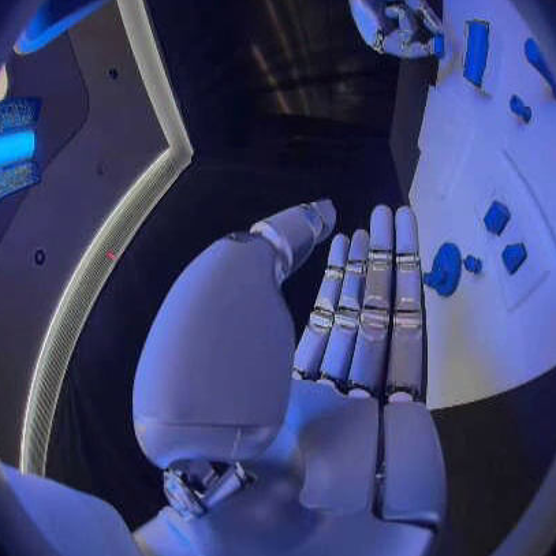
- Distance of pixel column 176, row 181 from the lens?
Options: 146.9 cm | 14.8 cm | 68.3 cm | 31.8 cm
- 146.9 cm
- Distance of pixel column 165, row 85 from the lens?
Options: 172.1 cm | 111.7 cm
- 111.7 cm
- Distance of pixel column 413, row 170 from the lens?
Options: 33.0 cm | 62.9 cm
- 33.0 cm
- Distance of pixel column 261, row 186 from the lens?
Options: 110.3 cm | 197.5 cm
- 110.3 cm
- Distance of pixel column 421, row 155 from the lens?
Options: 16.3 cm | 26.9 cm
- 26.9 cm
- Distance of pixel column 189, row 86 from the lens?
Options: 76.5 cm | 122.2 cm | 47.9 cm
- 122.2 cm
